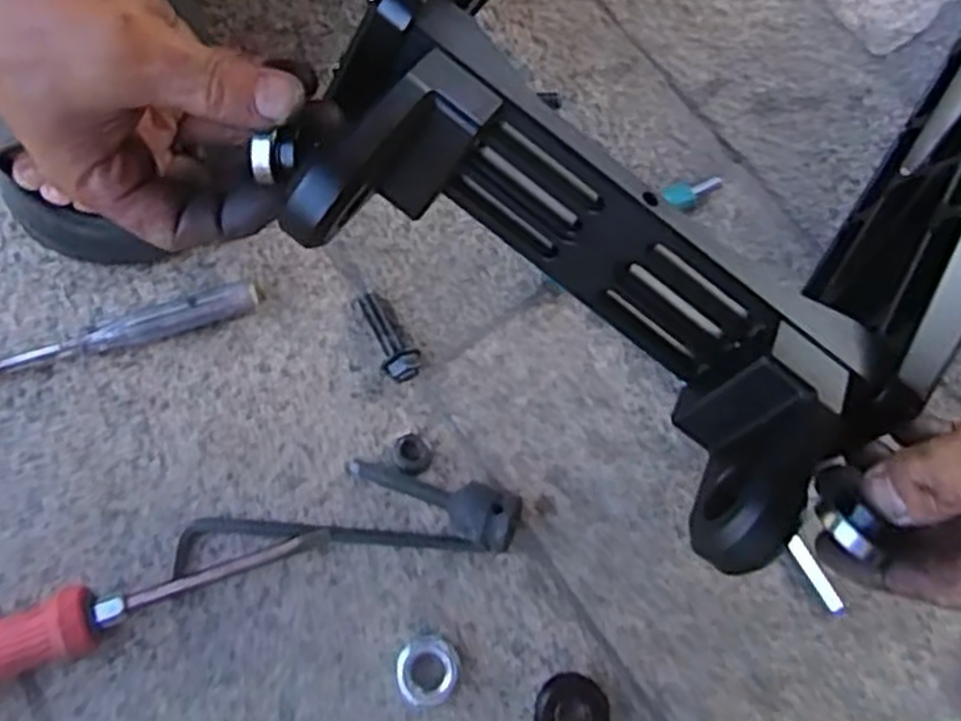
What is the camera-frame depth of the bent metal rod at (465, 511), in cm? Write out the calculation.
Edge pixels: (181, 532), (521, 506)
Actual span across the line of sight ≈ 14.7 cm
Apparent span = √((521 - 181)² + (532 - 506)²) = 341 px
Focal length ≈ 910 px
Depth = focal length × actual span / apparent span = 910 × 14.7 / 341 = 39.2 cm
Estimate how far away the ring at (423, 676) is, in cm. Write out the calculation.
Edge pixels: (428, 634), (428, 708)
Actual span across the line of sight ≈ 3.1 cm
Apparent span = 708 - 634 = 74 px
Depth = focal length × actual span / apparent span = 910 × 3.1 / 74 = 38.1 cm
